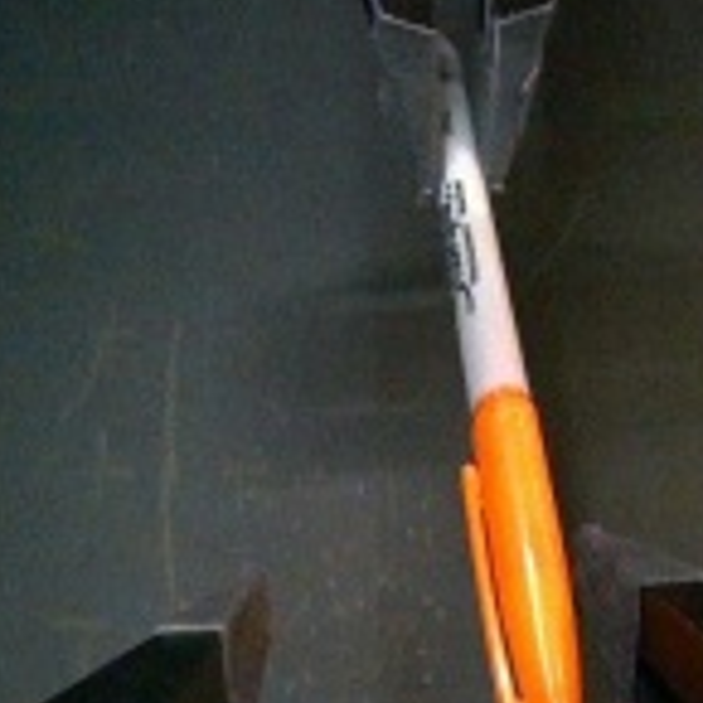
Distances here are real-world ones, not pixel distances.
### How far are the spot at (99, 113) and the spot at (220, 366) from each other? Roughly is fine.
9 centimetres

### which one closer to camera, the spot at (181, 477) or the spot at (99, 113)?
The spot at (181, 477)

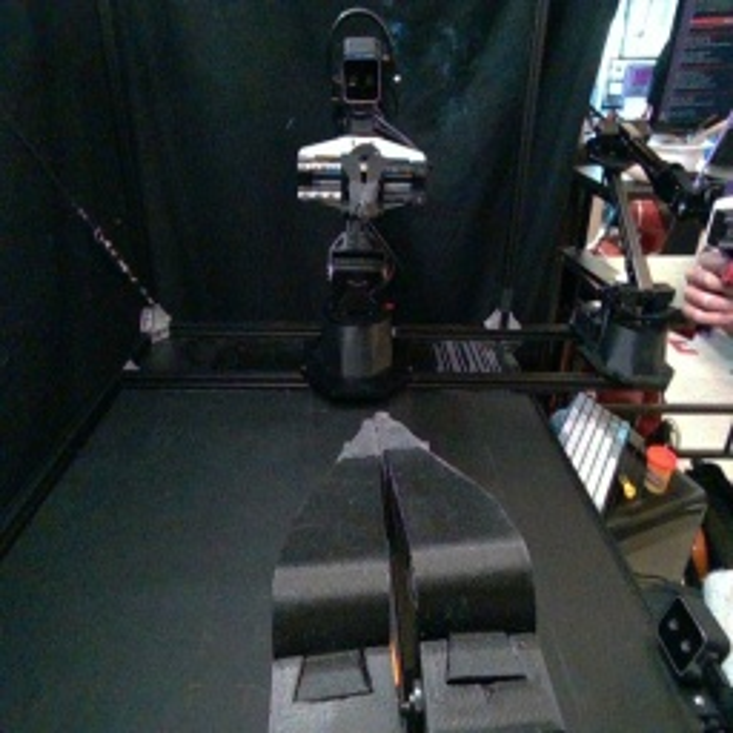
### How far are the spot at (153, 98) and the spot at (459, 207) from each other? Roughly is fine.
68 centimetres

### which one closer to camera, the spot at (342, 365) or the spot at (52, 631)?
The spot at (52, 631)

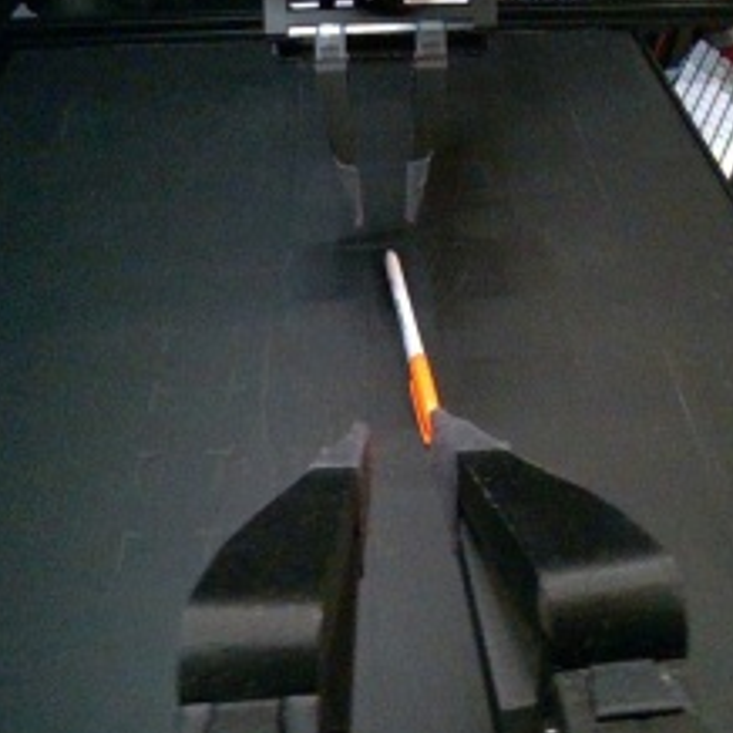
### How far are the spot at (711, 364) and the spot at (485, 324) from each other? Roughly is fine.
15 centimetres

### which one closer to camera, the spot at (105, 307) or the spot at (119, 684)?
The spot at (119, 684)

